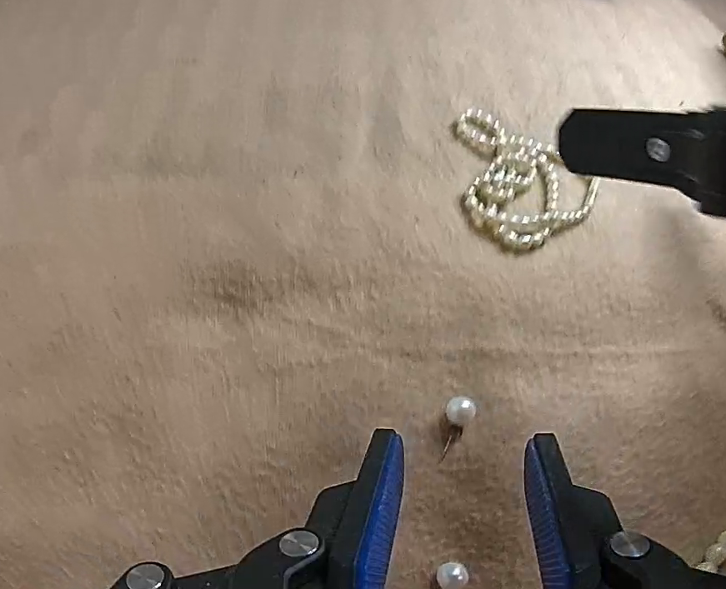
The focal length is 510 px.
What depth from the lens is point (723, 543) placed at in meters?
0.128

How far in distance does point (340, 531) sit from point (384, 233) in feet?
0.350

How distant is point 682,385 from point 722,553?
6.4 cm

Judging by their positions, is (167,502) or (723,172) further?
(167,502)

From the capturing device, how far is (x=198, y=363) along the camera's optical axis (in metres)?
0.147

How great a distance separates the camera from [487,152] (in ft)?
0.622

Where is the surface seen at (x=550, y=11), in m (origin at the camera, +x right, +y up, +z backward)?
(0.098, 0.161, -0.243)

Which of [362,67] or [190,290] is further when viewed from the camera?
[362,67]

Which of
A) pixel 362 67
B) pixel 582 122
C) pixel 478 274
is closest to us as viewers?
pixel 582 122

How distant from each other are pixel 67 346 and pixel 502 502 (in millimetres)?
142

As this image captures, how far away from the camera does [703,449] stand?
14.5cm

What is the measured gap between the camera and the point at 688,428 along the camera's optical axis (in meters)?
0.148

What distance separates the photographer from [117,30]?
20.6cm

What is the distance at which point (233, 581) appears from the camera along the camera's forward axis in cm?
6.9

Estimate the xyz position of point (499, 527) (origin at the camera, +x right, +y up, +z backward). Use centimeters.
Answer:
(3.7, -6.8, -13.4)

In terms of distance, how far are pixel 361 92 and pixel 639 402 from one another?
15.8 cm

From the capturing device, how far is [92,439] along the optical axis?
134 millimetres
